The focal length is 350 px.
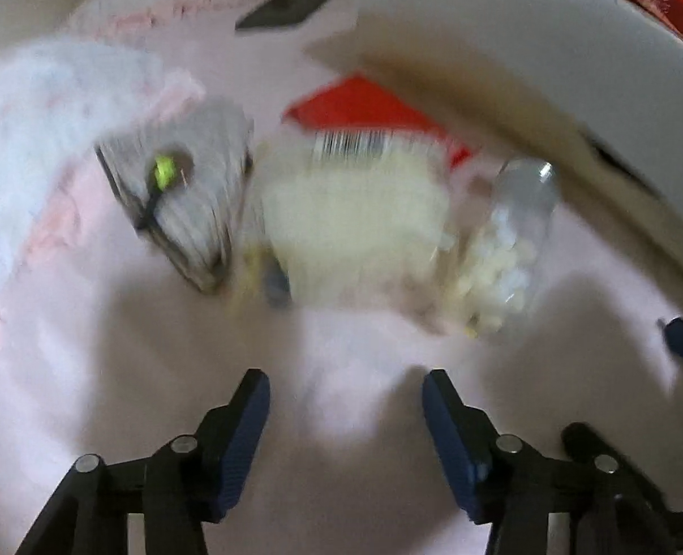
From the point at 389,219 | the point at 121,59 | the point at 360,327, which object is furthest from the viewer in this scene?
the point at 121,59

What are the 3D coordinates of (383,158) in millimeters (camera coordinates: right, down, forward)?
(15, -43, 120)

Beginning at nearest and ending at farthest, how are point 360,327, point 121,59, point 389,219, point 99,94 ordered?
point 389,219 < point 360,327 < point 99,94 < point 121,59

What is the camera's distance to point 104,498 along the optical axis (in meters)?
0.054

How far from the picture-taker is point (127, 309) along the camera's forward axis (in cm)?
14.4

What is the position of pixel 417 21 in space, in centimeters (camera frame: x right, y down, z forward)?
(4.0, -13.8, 14.6)

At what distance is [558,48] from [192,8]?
0.530 m

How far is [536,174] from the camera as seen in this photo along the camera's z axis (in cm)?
13.4

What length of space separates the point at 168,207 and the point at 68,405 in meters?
0.106

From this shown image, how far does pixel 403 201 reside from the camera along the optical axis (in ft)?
0.366

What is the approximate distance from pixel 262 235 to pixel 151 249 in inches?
3.27

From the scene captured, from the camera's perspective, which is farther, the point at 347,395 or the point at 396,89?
the point at 396,89

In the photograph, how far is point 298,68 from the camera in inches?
9.58

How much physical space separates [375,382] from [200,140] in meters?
0.129

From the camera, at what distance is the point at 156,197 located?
0.414 ft

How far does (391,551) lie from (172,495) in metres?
0.079

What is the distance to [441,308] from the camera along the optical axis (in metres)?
0.131

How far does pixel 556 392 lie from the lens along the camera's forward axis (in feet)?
0.370

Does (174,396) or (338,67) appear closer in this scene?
(174,396)

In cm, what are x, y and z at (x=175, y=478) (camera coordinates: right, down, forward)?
(-3.7, 4.4, 6.1)

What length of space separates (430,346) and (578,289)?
78mm

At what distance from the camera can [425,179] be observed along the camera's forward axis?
0.383ft

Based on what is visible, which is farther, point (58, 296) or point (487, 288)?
point (58, 296)
